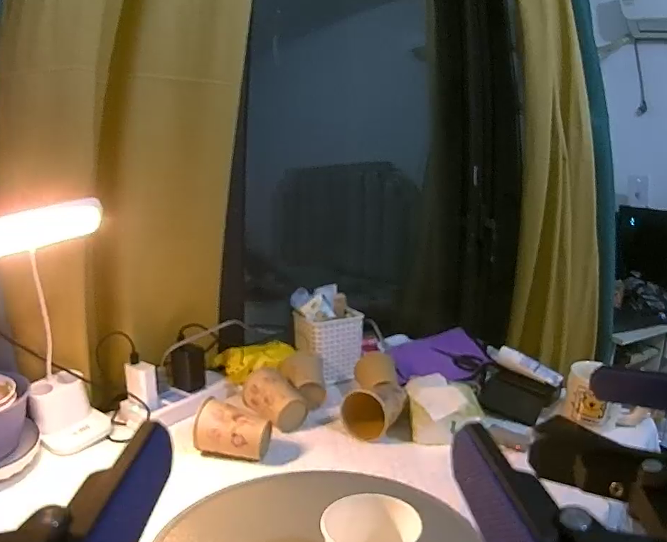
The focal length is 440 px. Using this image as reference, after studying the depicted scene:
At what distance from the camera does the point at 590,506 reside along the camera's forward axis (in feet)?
1.231

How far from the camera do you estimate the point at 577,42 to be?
3.600 ft

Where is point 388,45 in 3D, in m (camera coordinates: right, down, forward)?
(0.159, -0.631, 1.097)

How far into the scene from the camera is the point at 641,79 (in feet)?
5.773

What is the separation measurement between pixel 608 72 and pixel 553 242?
1.513m

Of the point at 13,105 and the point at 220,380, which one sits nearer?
the point at 13,105

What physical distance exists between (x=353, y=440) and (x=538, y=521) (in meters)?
0.510

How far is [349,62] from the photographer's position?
38.23 inches

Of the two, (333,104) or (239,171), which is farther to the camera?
(333,104)

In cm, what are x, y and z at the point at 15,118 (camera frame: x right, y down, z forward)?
(-37.3, -19.6, 39.8)

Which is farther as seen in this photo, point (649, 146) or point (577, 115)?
point (649, 146)

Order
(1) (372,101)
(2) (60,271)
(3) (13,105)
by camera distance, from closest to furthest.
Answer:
(3) (13,105)
(2) (60,271)
(1) (372,101)

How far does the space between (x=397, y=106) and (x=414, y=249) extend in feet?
1.392

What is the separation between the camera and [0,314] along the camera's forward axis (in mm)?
446

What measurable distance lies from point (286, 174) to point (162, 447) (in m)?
0.779

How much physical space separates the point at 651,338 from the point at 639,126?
1171 mm

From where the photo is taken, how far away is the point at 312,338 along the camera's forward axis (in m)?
0.717

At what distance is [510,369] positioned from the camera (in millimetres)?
686

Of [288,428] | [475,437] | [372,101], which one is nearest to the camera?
[475,437]

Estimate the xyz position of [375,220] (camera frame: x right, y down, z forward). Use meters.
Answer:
(0.109, -0.129, 1.113)

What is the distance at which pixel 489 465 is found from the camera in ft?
0.302

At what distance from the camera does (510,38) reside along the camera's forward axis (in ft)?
3.917

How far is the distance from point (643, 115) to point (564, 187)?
1270mm
